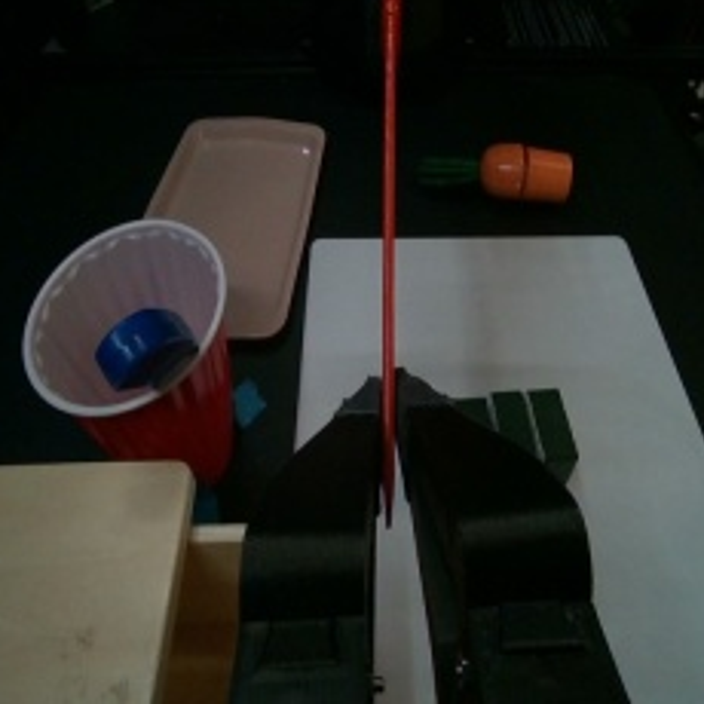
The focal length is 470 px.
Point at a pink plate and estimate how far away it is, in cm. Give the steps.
Pixel: (243, 197)
Edge pixels: (150, 204), (305, 239)
Apparent size = √((305 - 150)² + (239 - 204)²) = 159 px
Real size ≈ 13.9 cm
Depth = focal length × real size / apparent size = 470 × 13.9 / 159 = 41.1 cm
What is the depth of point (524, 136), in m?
0.459
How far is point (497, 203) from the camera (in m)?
0.408
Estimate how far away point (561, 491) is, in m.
0.076
